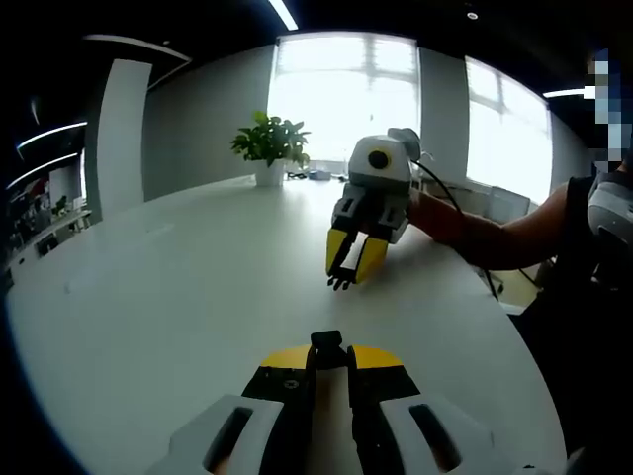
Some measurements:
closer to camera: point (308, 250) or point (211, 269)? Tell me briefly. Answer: Point (211, 269), I think.
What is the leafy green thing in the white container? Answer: It is a potted plant.
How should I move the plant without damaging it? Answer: Hold it by its white pot and keep it upright, rather than pulling on the leaves.
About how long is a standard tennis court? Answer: About 24 metres (78 feet).
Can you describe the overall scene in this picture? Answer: A long white table stretches through a room with a dark ceiling and bright windows. A person on the right is using a gripper with yellow-and-black fingers over the table, and a similar gripper is at the bottom of the view. Some greenery stands toward the far end.
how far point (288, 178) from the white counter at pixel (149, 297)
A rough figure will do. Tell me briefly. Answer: Approximately 119 centimeters.
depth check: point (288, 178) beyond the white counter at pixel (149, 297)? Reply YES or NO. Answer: YES
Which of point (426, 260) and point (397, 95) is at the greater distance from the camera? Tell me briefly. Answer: I think point (397, 95).
